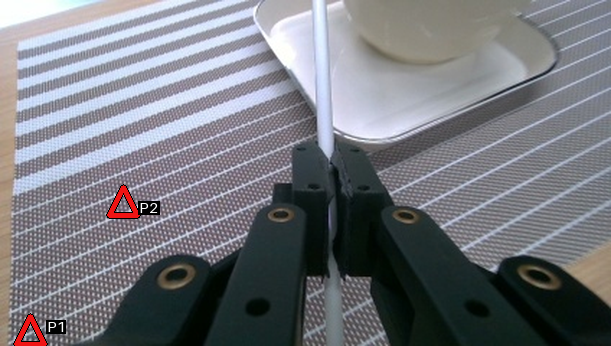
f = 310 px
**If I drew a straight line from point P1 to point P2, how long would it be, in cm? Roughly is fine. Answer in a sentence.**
The actual distance between point P1 and point P2 is close to 6 centimeters.

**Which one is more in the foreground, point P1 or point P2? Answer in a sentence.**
Of point P1 and point P2, the shallower in depth is point P1.

